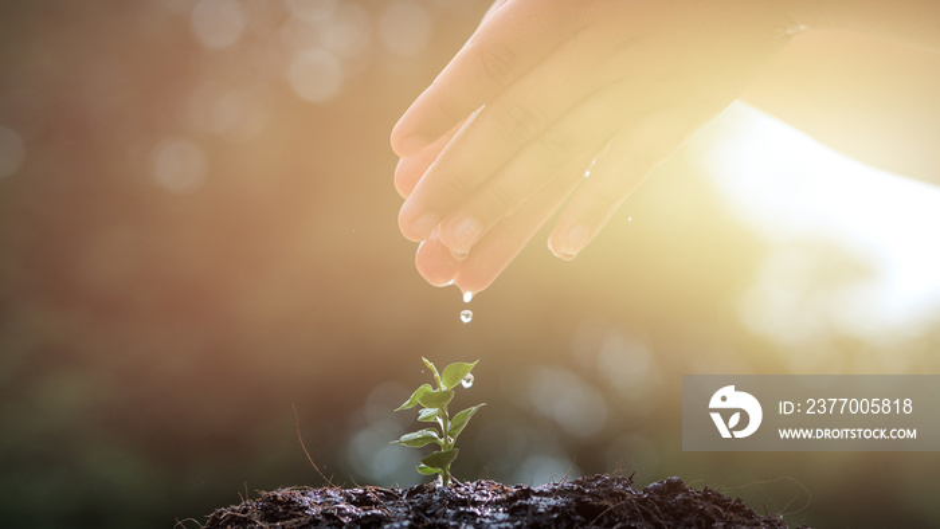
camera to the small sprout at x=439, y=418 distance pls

0.331 m

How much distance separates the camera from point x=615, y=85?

0.326 m

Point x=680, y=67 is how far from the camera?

0.332 m

